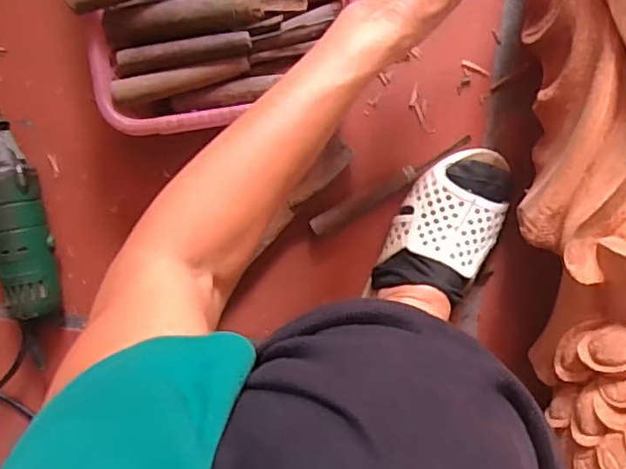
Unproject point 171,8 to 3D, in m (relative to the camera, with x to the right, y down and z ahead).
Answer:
(-0.116, -0.186, 0.472)

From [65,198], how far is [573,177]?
46.9cm

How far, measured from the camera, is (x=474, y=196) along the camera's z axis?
0.52 meters

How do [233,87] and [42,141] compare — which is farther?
[42,141]

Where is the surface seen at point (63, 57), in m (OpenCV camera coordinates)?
(-0.247, -0.175, 0.572)

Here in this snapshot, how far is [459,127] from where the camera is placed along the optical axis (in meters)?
0.55

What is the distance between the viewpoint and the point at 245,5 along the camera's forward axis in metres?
0.47

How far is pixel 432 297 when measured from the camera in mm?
500

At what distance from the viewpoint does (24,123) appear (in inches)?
22.98

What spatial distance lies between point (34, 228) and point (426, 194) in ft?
1.24

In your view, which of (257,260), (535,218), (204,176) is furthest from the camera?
(257,260)

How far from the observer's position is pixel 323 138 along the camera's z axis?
0.36 meters

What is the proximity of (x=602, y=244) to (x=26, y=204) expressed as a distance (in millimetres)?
508

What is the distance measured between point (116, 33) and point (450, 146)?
320 millimetres

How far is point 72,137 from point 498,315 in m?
0.46

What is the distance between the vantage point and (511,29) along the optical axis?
529 mm

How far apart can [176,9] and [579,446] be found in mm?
461

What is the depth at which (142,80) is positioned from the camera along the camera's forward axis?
1.591 feet

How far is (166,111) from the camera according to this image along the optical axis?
0.51 meters

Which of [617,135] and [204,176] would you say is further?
[617,135]

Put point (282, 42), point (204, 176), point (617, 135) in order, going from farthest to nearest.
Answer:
1. point (282, 42)
2. point (617, 135)
3. point (204, 176)

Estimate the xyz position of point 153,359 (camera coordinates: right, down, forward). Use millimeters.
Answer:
(-57, 44, 207)

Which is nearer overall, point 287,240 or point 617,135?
point 617,135
